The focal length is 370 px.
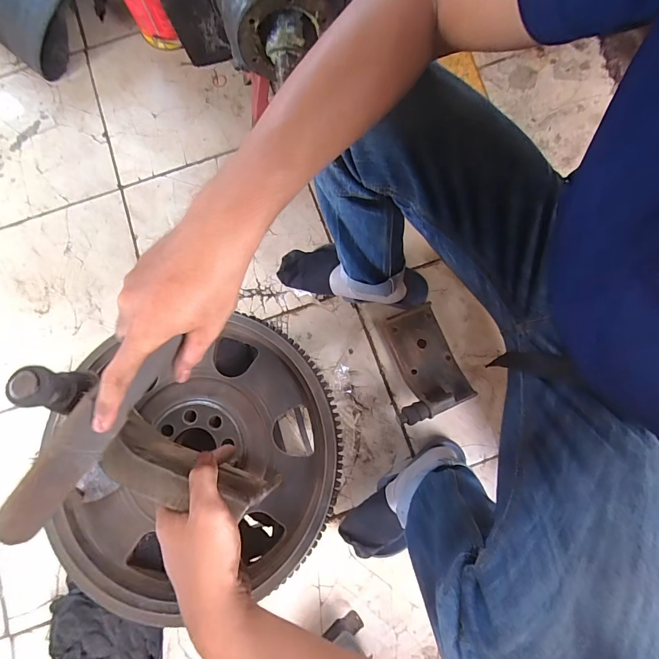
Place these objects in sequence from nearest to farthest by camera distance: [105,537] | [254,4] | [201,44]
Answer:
[105,537] → [254,4] → [201,44]

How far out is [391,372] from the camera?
28.98 inches

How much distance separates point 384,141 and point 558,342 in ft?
0.96

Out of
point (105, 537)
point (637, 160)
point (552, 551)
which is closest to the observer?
point (637, 160)

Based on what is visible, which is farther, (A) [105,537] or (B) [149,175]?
(B) [149,175]

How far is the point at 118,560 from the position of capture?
0.39 metres

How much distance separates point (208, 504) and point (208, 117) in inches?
34.99

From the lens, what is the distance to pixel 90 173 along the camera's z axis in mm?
839

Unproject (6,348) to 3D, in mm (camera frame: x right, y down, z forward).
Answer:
(-674, 40, 767)

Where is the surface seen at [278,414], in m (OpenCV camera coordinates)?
(-0.057, 0.096, 0.414)

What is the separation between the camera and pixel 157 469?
0.30 meters

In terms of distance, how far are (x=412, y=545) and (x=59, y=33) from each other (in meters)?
1.26

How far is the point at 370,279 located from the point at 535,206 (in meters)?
0.27

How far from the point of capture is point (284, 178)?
0.835ft

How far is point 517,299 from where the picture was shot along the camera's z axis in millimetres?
446

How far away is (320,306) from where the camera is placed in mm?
771

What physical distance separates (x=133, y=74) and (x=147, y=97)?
7.2 centimetres

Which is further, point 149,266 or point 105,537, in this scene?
point 105,537

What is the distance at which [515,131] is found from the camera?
0.38m

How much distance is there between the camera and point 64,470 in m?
0.27

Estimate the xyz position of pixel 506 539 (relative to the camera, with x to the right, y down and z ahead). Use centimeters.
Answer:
(14.5, 17.2, 30.0)

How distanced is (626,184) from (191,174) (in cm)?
83.0

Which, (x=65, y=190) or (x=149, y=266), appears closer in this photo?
(x=149, y=266)
